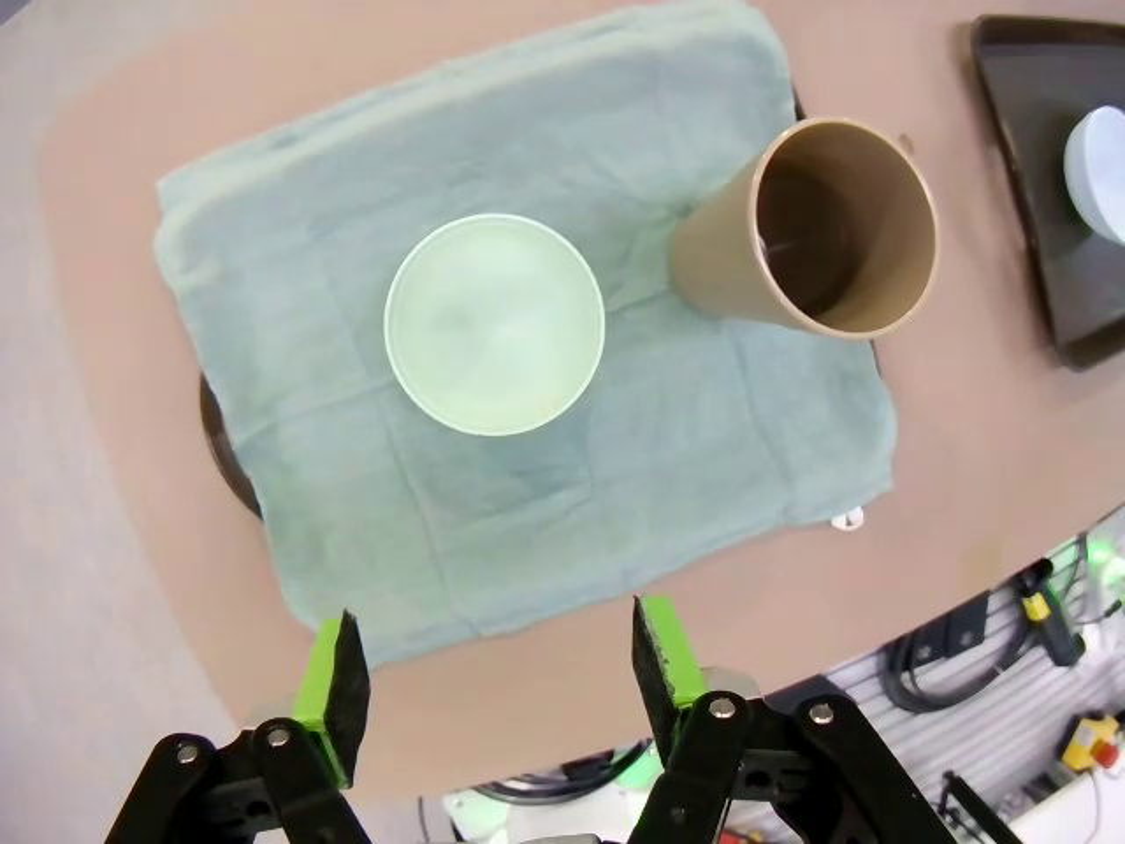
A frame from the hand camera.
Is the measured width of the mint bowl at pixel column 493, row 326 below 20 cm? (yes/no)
yes
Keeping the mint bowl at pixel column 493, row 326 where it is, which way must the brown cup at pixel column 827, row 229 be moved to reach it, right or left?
left
